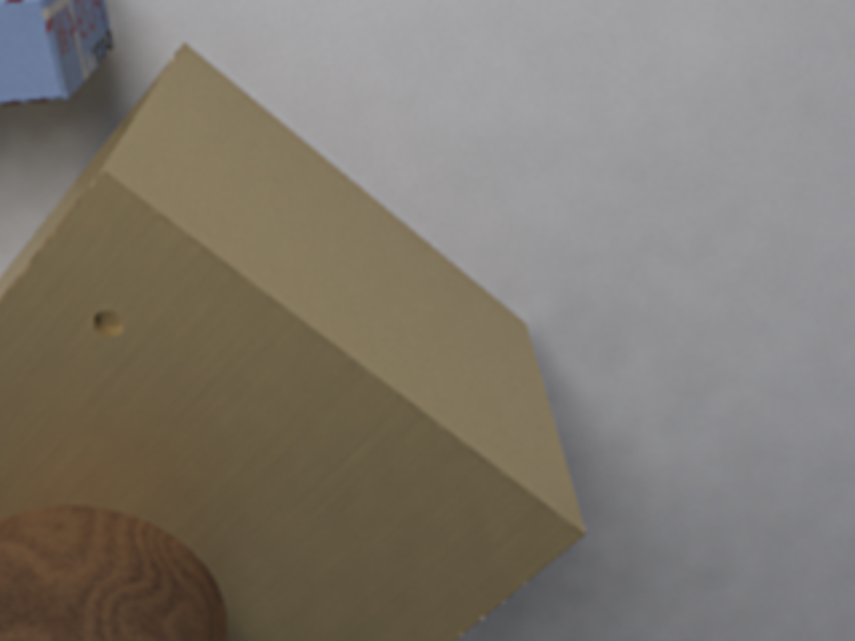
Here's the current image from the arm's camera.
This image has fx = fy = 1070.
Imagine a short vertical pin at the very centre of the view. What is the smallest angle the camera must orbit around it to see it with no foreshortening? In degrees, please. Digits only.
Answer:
62
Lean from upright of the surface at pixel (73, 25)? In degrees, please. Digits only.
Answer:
0
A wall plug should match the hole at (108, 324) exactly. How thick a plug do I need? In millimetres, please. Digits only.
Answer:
5
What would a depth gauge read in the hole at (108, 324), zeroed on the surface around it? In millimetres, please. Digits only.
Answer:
3
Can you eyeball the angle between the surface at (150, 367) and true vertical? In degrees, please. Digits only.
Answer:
90
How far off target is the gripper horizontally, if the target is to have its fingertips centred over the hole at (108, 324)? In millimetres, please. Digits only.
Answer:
28
